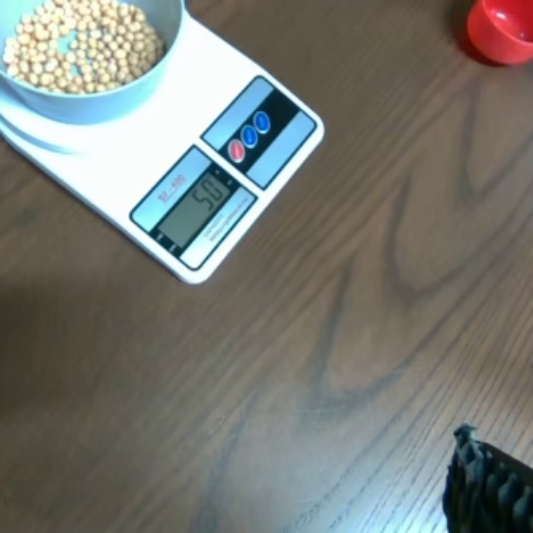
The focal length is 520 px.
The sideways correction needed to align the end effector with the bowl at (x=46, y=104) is 4 inches left.
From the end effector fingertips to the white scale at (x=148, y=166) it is 10 inches.
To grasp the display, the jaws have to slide left.
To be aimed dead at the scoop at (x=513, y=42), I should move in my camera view up.
